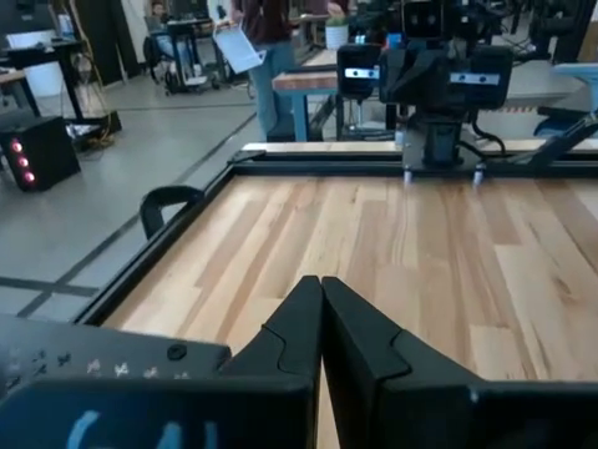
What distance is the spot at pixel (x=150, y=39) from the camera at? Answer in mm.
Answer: 5669 millimeters
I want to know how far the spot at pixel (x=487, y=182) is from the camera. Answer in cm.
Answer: 65.0 centimeters
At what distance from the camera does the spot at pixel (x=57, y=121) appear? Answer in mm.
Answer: 3436 millimeters
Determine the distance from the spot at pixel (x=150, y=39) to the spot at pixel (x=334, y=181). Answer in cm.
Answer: 598.9 centimeters
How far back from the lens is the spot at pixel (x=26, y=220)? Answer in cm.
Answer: 283.7 centimeters
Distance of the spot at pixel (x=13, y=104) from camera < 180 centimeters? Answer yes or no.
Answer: no
